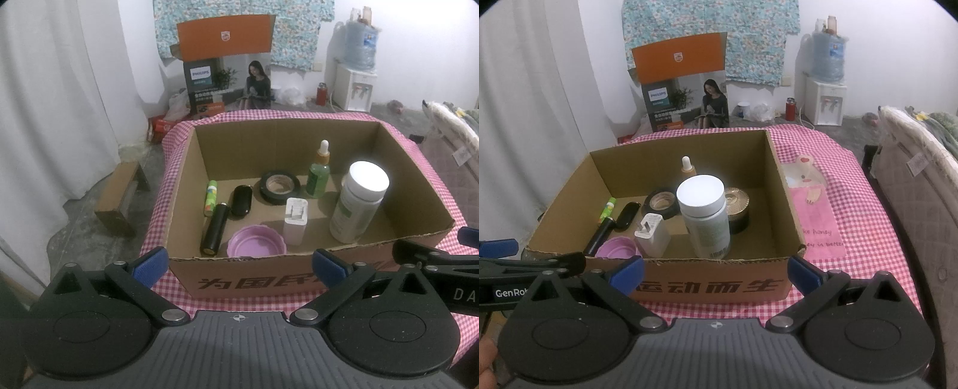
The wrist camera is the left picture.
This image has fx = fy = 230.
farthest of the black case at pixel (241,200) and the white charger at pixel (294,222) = black case
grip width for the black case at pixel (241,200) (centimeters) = 3.1
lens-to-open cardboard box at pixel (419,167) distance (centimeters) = 23.1
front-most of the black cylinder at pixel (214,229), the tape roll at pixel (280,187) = black cylinder
